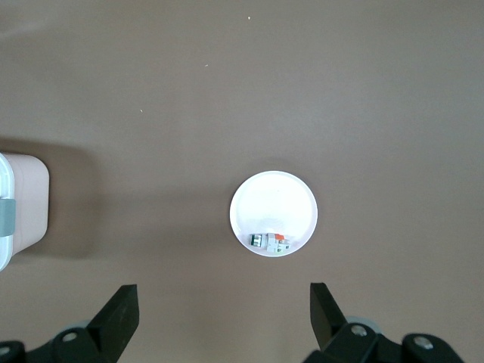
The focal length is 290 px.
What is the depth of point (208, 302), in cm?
66.3
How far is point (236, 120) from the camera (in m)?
0.618
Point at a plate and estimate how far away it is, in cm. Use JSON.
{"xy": [273, 202], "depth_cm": 63.0}
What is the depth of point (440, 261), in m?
0.634
